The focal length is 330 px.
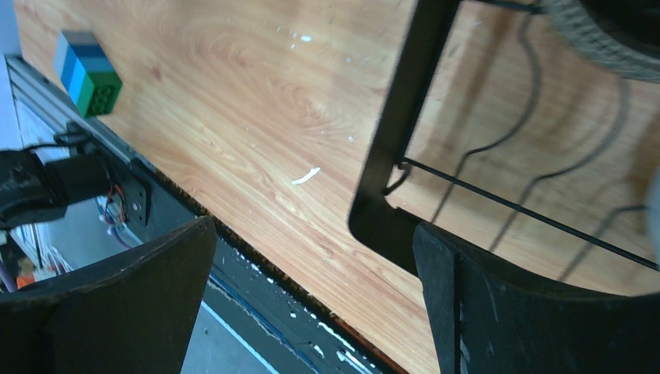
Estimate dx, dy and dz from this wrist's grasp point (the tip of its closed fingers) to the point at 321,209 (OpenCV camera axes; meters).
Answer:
(0.002, 0.002, 0.133)

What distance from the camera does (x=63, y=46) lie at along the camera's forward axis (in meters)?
0.38

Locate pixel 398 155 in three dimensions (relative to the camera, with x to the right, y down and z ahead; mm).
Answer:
(47, -19, 217)

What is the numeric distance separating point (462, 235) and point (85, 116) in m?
0.44

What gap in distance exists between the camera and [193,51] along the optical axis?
309 mm

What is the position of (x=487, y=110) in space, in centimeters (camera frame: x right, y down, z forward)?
(9.3, -4.3, 19.1)

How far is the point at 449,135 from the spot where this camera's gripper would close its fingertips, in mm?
112

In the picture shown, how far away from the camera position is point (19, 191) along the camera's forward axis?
36.3 cm

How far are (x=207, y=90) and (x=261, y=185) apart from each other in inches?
4.08

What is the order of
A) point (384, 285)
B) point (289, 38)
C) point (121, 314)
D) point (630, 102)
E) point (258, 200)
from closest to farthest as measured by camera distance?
point (121, 314), point (630, 102), point (289, 38), point (384, 285), point (258, 200)

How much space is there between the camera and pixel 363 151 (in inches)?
9.59

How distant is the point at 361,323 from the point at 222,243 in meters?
0.18

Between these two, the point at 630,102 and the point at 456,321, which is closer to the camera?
the point at 456,321

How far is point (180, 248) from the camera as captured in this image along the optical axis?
0.376ft

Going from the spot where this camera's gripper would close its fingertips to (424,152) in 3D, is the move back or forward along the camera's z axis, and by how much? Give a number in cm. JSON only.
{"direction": "forward", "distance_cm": 7.0}

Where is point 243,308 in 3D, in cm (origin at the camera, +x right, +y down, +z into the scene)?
(-9.6, 14.4, 38.7)

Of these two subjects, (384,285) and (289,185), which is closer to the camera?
(384,285)

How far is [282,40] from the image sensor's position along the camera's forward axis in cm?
25.3

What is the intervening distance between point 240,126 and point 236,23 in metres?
0.09

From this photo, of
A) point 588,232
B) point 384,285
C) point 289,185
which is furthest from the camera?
point 289,185

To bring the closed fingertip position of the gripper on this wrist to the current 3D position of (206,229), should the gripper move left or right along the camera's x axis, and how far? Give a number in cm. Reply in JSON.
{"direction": "left", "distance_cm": 4.4}

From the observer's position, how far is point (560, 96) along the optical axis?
0.17 meters

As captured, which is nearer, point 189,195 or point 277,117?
point 277,117

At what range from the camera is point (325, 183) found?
0.890 ft

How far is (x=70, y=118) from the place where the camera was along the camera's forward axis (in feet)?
1.64

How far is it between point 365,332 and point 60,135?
497 mm
